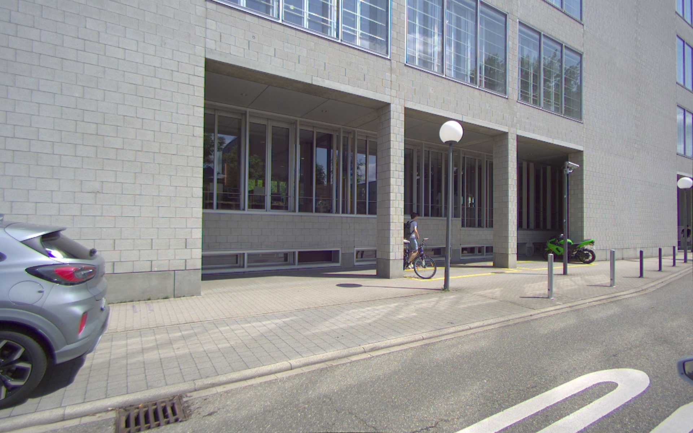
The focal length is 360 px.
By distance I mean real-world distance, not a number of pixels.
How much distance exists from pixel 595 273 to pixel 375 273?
6.98 m

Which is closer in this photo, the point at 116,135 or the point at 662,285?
the point at 116,135

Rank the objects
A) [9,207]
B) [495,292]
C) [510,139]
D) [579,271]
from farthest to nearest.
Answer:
[510,139] → [579,271] → [495,292] → [9,207]

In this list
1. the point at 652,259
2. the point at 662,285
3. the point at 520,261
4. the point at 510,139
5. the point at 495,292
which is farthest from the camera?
the point at 652,259

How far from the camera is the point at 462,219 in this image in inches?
629

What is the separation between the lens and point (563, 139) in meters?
14.9

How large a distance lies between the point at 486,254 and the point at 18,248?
16.0 meters

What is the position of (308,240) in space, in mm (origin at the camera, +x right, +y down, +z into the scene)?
(-1299, 670, 11435)

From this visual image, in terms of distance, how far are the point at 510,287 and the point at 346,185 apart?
6.40m

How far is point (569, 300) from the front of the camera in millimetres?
7317

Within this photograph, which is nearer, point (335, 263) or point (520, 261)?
point (335, 263)

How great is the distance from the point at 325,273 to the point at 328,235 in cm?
192

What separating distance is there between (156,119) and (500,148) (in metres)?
11.1

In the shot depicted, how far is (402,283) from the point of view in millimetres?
8683

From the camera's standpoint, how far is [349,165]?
12.7 meters

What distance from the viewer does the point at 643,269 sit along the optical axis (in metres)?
12.6

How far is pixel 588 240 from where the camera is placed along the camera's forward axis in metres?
15.0

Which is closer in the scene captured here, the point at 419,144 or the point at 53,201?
the point at 53,201

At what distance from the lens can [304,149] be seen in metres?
14.7

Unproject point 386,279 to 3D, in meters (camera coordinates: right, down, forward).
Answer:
(1.01, 1.56, 9.61)

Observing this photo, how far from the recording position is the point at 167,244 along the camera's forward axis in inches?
273

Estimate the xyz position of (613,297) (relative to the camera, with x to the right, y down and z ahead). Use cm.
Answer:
(576, 164, 776)

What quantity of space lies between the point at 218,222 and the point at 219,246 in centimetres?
66
